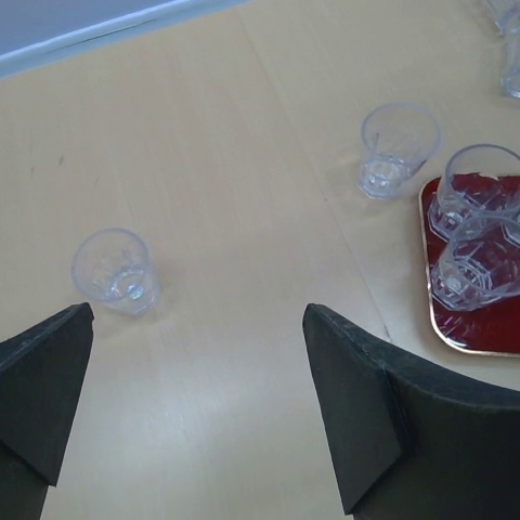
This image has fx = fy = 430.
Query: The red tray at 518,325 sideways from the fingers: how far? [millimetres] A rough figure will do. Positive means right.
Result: 258
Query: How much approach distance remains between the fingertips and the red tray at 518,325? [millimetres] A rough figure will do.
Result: 98
